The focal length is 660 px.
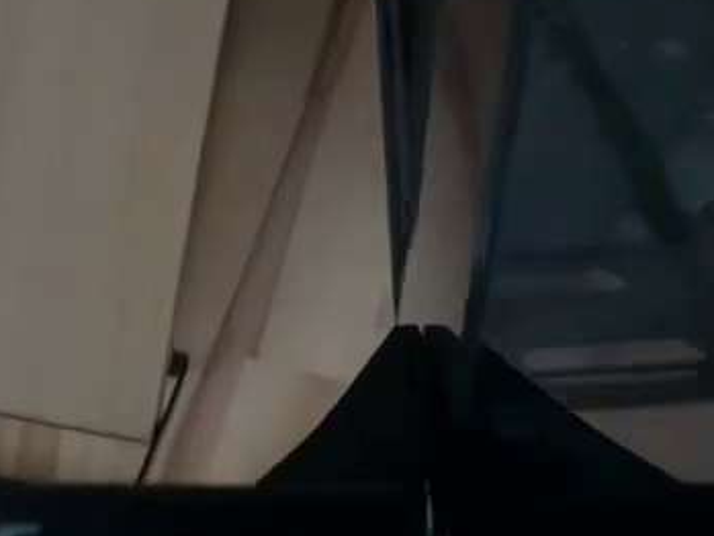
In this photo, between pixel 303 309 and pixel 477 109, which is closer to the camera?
pixel 477 109

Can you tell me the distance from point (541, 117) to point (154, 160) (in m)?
0.120

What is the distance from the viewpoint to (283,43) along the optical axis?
8.88 inches

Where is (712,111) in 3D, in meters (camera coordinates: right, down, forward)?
(0.112, -0.049, 0.202)

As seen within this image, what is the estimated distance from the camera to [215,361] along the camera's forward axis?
0.280 metres

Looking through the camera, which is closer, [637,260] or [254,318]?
[637,260]

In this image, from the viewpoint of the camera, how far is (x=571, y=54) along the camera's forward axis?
193 mm

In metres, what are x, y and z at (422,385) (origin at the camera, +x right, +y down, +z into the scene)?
(0.008, 0.015, 0.084)

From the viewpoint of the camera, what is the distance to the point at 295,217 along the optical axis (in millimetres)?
253

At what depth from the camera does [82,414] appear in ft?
0.801

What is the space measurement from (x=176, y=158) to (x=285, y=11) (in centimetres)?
6.4

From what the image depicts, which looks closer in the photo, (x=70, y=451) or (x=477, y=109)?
(x=477, y=109)

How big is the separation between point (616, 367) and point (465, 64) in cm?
13.2

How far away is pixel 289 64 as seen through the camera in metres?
0.229

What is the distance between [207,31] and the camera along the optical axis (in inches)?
7.49

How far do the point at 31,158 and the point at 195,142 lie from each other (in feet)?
0.168

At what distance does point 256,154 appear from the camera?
0.795 ft

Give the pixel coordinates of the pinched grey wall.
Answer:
(408,58)
